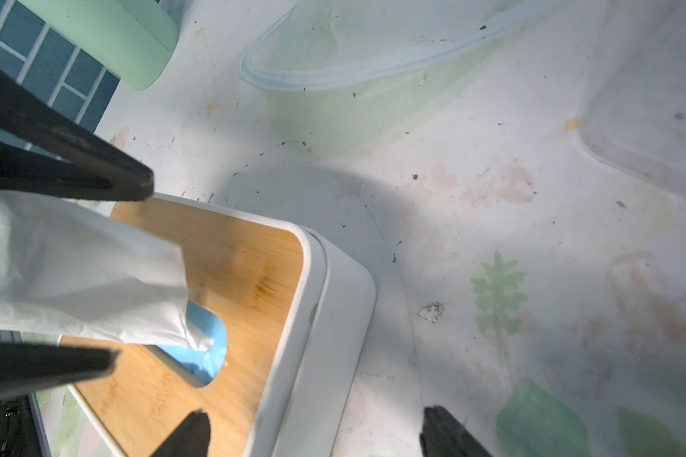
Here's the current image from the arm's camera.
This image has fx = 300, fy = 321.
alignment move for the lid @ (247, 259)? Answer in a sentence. Shift it 2.7 cm left and 2.8 cm up.
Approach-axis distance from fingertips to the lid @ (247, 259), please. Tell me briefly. Approximately 4.9 cm.
